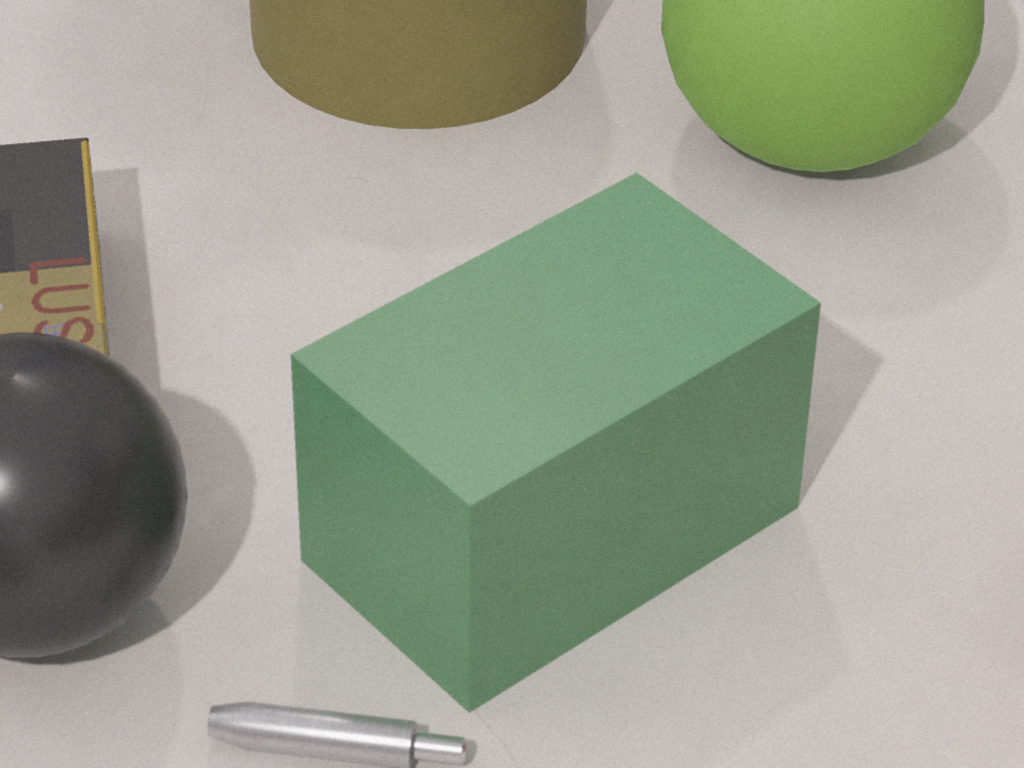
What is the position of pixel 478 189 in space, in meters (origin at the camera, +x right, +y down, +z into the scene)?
(-0.008, -0.049, 0.728)

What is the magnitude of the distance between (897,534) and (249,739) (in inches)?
6.03

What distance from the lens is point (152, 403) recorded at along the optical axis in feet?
1.940

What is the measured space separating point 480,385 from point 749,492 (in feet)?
0.247

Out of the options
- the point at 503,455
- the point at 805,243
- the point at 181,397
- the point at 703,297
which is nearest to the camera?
the point at 503,455

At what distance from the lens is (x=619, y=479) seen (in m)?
0.589

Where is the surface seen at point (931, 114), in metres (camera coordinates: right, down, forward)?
(0.102, -0.066, 0.708)

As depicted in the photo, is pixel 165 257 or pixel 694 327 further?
pixel 165 257

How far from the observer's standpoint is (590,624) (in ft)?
2.006

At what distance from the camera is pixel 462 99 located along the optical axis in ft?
2.435

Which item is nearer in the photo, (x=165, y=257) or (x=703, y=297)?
(x=703, y=297)

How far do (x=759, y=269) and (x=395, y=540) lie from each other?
97 millimetres

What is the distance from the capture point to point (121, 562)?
0.576 metres

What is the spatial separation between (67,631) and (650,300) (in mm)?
138

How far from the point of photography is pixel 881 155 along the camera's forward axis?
2.343 feet

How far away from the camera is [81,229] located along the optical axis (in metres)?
0.667

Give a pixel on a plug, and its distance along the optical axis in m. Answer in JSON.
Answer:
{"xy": [330, 735], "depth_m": 0.582}

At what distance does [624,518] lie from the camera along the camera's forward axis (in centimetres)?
59.8
